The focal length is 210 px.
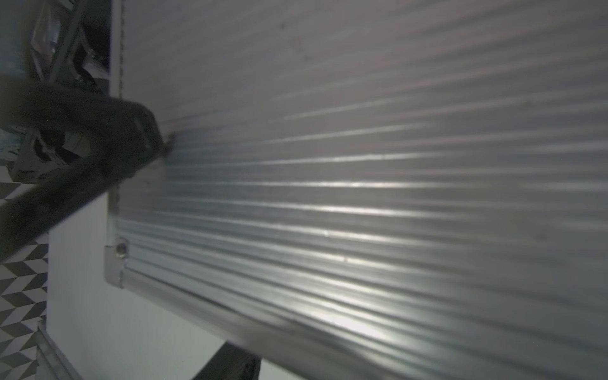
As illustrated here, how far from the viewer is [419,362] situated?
0.070m

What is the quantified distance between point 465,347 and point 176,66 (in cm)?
13.5

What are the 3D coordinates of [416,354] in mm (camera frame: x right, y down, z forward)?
(35, 49, 70)

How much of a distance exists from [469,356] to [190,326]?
0.184 meters

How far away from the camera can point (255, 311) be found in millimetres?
95

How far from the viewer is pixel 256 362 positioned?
7.9 cm

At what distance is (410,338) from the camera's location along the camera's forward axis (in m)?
0.071

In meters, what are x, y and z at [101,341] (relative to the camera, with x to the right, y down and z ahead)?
(-0.239, 0.156, 0.243)

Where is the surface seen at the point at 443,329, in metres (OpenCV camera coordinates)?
(0.042, 0.039, 0.067)

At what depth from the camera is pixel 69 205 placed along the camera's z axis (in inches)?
2.44

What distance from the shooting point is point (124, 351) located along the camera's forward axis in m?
0.218

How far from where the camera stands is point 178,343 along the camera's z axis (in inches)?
6.90

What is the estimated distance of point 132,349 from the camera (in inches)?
8.30

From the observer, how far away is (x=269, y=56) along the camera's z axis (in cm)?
6.7
